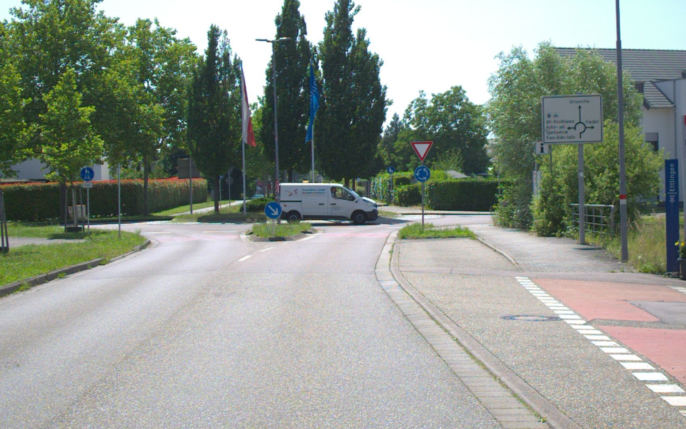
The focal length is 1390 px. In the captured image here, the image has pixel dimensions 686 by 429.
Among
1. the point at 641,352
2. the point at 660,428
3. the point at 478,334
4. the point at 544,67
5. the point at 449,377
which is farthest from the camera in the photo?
the point at 544,67

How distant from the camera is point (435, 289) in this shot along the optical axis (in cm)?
2188

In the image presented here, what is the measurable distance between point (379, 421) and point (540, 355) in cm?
405

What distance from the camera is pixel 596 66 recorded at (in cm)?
5034

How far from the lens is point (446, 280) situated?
79.4ft

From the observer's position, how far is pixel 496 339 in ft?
47.7

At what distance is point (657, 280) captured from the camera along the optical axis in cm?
2581

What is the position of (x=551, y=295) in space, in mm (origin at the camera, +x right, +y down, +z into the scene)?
(3209, 1236, 21428)

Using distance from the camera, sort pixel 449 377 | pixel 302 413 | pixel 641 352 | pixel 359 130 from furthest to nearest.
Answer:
pixel 359 130 > pixel 641 352 > pixel 449 377 > pixel 302 413

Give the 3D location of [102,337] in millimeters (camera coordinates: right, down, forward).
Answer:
(-2606, 1326, 15051)

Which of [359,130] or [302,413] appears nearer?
[302,413]

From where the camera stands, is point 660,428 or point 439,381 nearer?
point 660,428

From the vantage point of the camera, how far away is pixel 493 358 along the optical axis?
1289 cm

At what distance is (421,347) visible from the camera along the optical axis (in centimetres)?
1410

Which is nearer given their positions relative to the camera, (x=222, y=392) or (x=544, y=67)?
(x=222, y=392)

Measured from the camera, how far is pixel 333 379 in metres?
11.5

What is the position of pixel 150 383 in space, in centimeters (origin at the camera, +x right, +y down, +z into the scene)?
(-157, 137, 1135)

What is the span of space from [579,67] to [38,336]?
38.6m

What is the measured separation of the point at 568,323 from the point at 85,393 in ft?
25.2

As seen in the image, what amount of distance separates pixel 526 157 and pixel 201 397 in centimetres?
4086

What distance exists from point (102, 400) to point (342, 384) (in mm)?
1994

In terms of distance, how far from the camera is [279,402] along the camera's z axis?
10.3 m

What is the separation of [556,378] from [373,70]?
61.0 metres
